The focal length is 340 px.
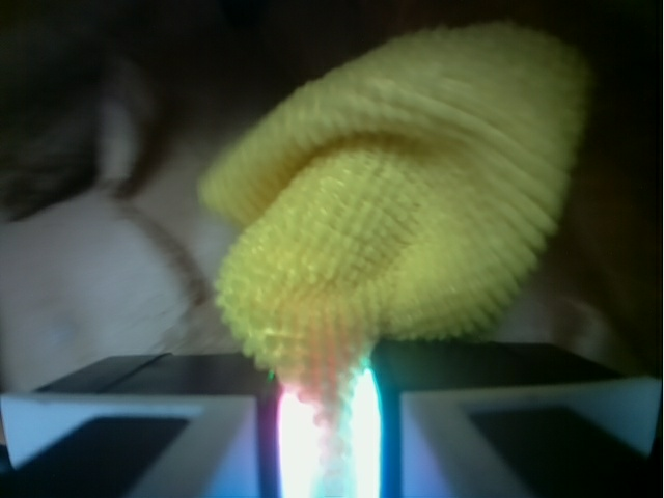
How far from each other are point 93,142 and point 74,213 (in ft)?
0.064

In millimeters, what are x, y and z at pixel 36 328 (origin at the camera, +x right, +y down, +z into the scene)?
(-74, 20, 85)

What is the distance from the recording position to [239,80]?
3.34 inches

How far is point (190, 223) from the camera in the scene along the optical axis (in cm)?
8.7

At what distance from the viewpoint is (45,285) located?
0.287 ft

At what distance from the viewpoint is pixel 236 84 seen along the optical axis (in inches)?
3.34

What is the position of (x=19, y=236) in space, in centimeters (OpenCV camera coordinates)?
(-8.2, -0.5, 8.8)

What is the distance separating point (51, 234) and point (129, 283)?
27mm

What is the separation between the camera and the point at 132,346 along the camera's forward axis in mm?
85

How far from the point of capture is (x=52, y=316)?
86 mm

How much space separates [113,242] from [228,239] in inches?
1.26

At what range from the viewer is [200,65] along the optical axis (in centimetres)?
8.4

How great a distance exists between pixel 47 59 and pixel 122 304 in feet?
0.220

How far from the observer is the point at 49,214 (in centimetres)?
8.8

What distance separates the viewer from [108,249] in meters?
0.089

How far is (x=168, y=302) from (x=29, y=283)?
0.041 meters

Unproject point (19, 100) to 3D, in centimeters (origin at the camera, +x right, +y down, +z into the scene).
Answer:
(-7.9, -4.1, 8.2)
